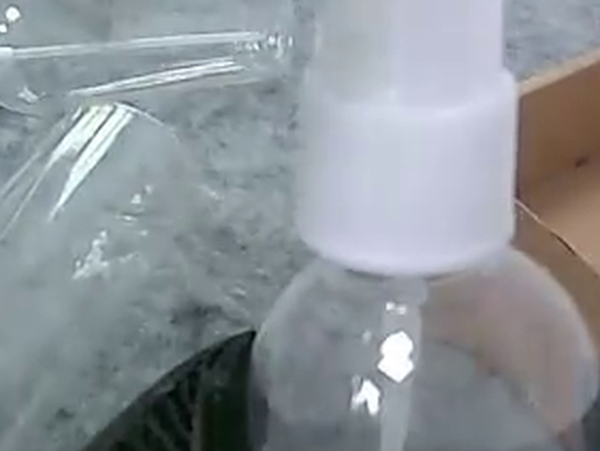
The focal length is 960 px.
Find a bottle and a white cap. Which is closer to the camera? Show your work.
Bottle: pixel (41, 50), depth ≈ 32.9 cm
White cap: pixel (411, 92), depth ≈ 10.0 cm
Comparison: 10.0 < 32.9
Closer: white cap
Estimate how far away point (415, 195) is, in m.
0.10
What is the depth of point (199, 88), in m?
0.33
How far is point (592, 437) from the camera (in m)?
0.11
